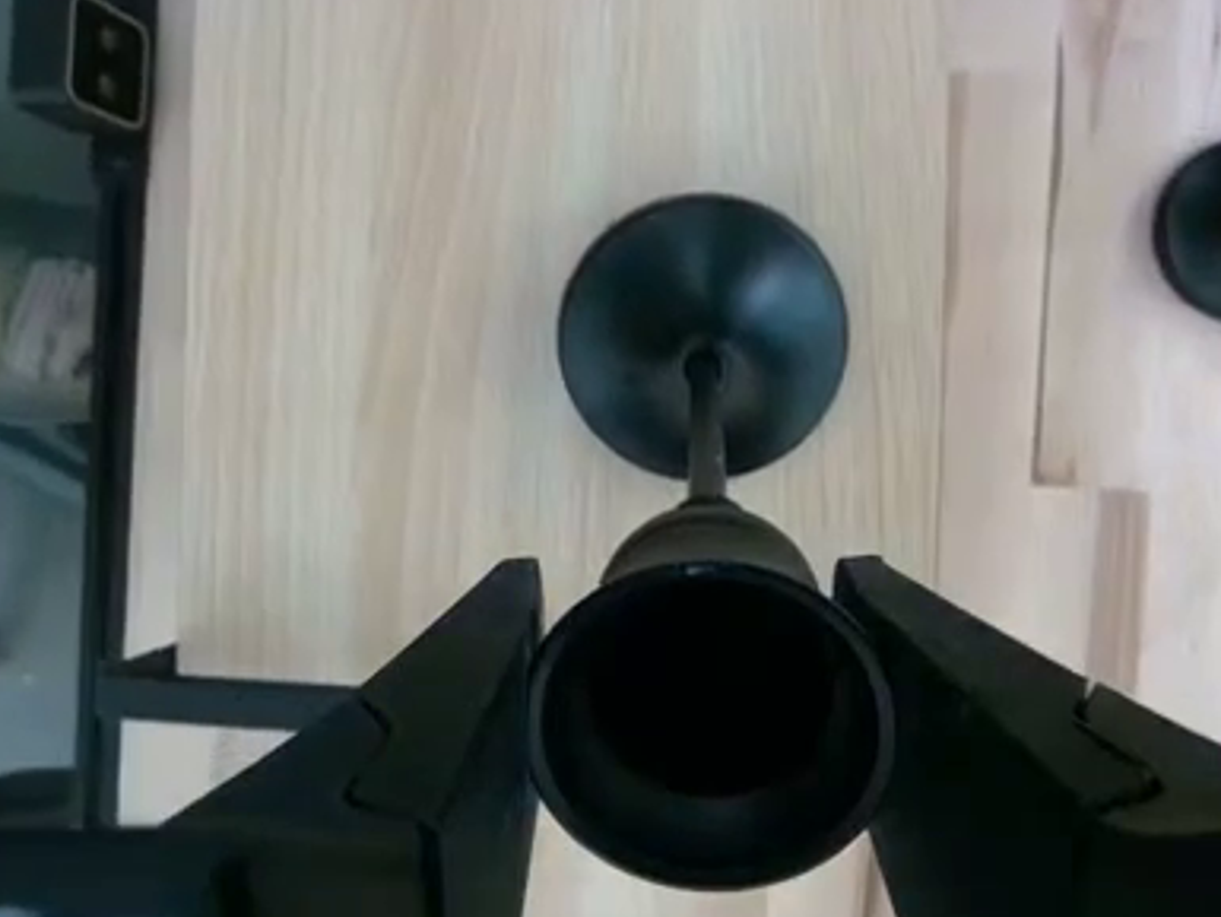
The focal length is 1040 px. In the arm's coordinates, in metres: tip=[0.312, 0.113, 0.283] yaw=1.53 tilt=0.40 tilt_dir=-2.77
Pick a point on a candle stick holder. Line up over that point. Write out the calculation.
Candle stick holder: pixel (702, 705)
Going straight down, the gripper lands at: (709, 616)
Error right in the image ~ 0.000 m
Error up in the image ~ -0.007 m
Image right, in the arm's axes = (cos(yaw), sin(yaw)) = (cos(1.53), sin(1.53)) = (0.041, 0.999)
Image up, in the arm's axes = (-sin(yaw), cos(yaw)) = (-0.999, 0.041)
Move = error right * image right + error up * image up = 0.000 * (0.041, 0.999) + (-0.007) * (-0.999, 0.041) = (0.007, 0.000) m
Target = tip + move = (0.312, 0.113) + (0.007, 0.000) = (0.319, 0.113) m
Distance to move = sqrt(0.007**2 + 0.000**2) = 0.007 m
Lined up before the move (within 0.02 m)? 0.007 < 0.02, so yes
